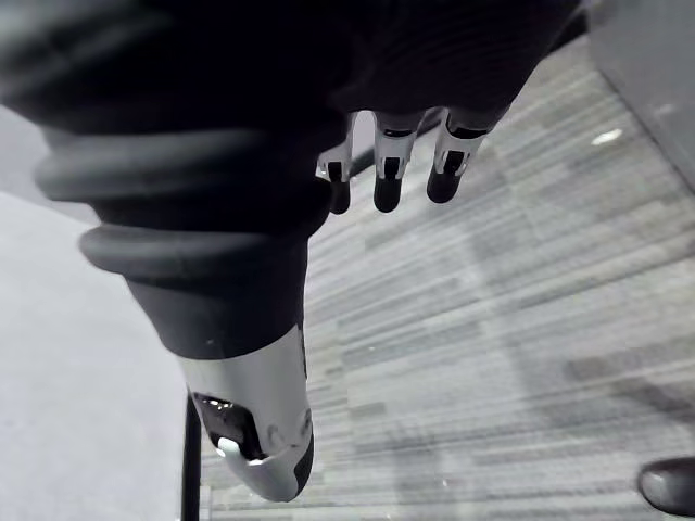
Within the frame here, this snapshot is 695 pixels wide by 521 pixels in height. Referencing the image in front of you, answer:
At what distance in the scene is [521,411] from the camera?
520 millimetres

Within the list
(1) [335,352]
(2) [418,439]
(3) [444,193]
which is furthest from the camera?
(1) [335,352]

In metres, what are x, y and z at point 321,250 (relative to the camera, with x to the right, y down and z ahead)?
(-0.050, -0.063, 0.900)

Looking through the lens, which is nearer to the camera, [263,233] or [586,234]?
[263,233]

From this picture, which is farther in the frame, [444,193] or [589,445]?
[589,445]

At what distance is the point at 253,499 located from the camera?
809 mm

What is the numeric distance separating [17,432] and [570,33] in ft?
4.559

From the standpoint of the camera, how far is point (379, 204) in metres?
0.194

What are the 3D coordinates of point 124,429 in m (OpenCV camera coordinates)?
(-0.549, 0.397, 0.828)

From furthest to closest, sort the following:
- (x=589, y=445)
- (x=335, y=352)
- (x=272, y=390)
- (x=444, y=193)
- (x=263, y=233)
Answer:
(x=335, y=352) → (x=589, y=445) → (x=444, y=193) → (x=272, y=390) → (x=263, y=233)

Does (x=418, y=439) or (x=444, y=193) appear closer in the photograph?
(x=444, y=193)

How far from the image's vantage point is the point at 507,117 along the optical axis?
67.4 cm

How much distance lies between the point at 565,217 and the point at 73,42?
26.47 inches

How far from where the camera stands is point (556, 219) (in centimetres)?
56.7

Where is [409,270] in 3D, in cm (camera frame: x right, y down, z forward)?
(15.1, -0.5, 71.1)

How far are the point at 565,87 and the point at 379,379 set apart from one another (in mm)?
675

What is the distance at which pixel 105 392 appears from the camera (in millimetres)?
826

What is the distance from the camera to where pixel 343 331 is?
30.49 inches

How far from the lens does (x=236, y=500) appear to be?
2.767 ft

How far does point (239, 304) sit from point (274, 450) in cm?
6.0

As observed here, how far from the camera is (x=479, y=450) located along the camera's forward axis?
0.540 metres

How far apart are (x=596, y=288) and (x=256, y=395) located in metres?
0.596

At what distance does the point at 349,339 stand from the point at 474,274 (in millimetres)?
310
